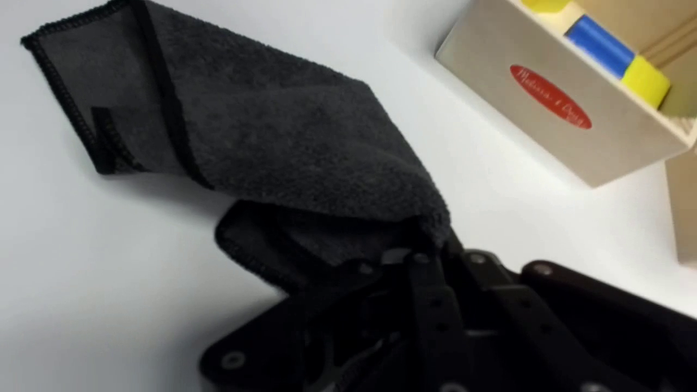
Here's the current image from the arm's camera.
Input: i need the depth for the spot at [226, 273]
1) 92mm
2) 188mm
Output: 2
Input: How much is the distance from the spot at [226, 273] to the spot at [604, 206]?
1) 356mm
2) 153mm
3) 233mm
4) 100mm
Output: 3
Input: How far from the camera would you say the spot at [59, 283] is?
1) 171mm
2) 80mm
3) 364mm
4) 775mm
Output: 1
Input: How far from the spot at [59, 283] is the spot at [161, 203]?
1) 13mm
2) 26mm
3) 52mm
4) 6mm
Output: 3
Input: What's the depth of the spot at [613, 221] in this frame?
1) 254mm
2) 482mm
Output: 1
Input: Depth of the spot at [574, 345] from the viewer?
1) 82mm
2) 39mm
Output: 1
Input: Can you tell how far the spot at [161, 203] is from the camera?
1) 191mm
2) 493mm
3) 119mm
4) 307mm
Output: 1
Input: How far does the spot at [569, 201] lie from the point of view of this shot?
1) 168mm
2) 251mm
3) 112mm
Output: 2
